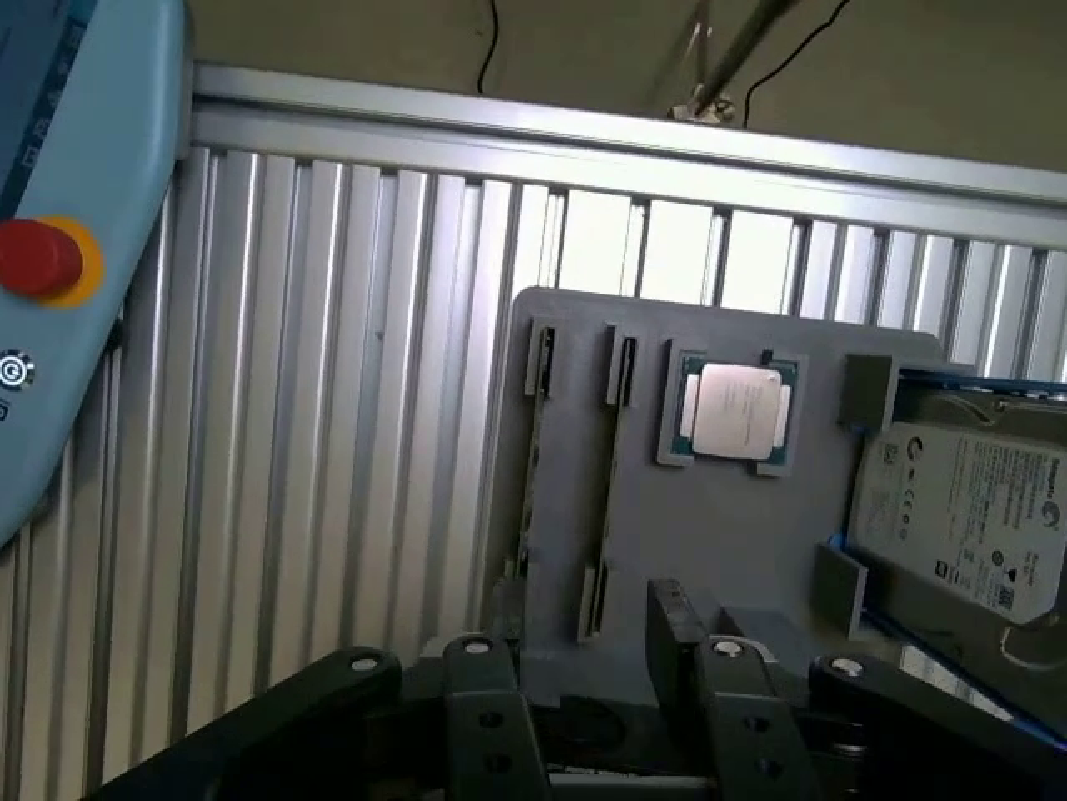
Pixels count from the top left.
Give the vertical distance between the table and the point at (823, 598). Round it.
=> About 2 cm
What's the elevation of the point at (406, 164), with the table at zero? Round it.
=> About 0 cm
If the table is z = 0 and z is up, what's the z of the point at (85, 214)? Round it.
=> About 5 cm
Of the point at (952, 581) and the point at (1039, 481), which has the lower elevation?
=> The point at (952, 581)
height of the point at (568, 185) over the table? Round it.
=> About 0 cm
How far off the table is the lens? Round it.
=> About 32 cm
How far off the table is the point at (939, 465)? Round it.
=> About 7 cm
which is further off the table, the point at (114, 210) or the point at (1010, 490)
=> The point at (1010, 490)
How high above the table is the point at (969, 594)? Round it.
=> About 10 cm
